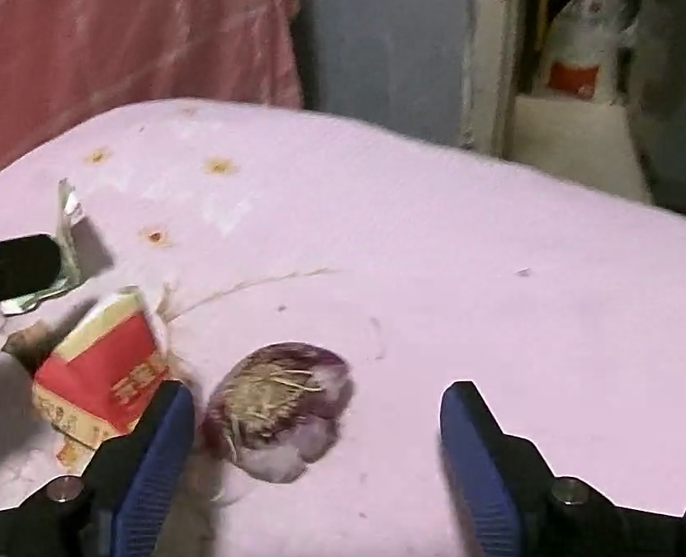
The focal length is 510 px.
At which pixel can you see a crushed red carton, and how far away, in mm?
[101,378], 112 mm

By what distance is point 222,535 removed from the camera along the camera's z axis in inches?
4.46

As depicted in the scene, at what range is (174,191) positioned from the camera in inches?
8.40

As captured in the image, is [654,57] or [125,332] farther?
[654,57]

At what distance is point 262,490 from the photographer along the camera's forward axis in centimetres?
12.4

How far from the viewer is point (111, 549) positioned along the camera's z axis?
6.4 centimetres

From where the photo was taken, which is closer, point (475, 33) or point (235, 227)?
point (235, 227)

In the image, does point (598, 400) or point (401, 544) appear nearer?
point (401, 544)

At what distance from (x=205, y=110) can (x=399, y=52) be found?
40.9 centimetres

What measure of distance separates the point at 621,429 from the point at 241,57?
18.54 inches

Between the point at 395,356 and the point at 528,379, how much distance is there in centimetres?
4.2

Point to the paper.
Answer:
(68, 273)

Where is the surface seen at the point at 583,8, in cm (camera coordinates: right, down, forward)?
(67.8, -73.2, 114.5)

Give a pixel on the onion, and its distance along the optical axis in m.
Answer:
(283,411), 0.126 m

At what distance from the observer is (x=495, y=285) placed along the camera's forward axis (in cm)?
17.3

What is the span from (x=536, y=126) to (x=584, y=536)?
1320 mm

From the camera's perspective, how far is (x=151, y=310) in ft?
0.570

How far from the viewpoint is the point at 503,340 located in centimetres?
15.6

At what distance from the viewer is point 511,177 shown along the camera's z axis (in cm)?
22.3

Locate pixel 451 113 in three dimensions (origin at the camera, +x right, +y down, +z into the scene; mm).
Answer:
(145, -214, 631)
